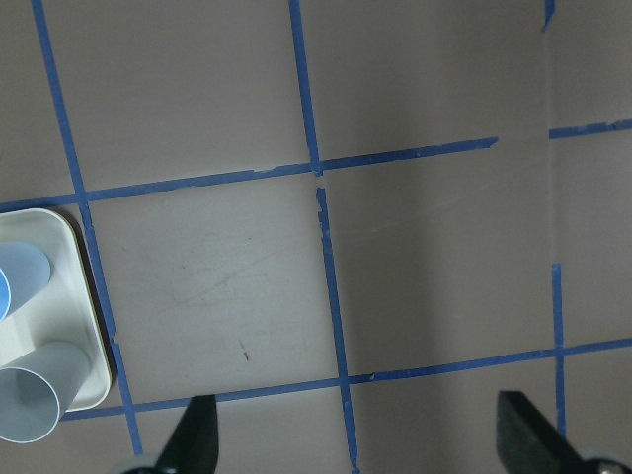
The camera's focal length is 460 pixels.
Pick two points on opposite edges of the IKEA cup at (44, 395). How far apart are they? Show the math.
Physical size ≈ 9.2 cm
Endpoints: (44, 345), (44, 435)
Apparent size = 435 - 345 = 90 px
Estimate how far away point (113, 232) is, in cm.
47.8
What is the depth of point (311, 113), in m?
0.46
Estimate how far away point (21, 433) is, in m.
0.42
